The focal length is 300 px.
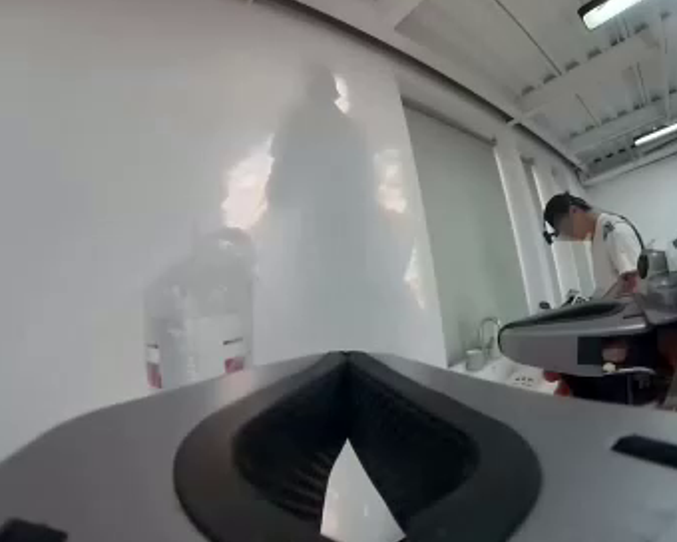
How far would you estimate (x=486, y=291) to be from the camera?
211.1 centimetres

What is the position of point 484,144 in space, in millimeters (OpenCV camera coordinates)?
(1478, -1223, 2626)

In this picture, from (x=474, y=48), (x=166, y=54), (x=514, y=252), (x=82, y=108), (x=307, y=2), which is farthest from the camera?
(x=514, y=252)

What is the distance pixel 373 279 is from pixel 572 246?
3.287 metres

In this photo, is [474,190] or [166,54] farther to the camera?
[474,190]

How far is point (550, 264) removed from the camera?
2685mm

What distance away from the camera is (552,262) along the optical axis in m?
2.742

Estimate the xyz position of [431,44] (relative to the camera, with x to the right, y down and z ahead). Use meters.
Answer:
(0.703, -1.666, 1.778)

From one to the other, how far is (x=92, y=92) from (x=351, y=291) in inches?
48.29

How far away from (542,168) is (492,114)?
1.378 metres

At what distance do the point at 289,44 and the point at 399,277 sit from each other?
1305mm

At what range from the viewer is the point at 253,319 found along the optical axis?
39.32 inches

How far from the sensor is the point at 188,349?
650mm

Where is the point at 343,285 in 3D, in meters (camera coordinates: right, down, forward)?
(0.020, 0.061, 1.219)

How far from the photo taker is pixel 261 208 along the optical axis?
1.068 metres

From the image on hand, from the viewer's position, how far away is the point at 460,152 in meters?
2.304

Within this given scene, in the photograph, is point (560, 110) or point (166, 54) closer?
point (166, 54)

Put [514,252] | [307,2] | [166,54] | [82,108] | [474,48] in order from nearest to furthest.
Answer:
1. [82,108]
2. [166,54]
3. [307,2]
4. [474,48]
5. [514,252]

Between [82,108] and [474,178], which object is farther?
[474,178]

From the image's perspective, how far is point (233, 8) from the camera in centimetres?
108.5

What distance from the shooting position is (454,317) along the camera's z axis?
1.846m

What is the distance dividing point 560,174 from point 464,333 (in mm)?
3464

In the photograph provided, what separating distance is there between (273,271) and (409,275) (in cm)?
68.1
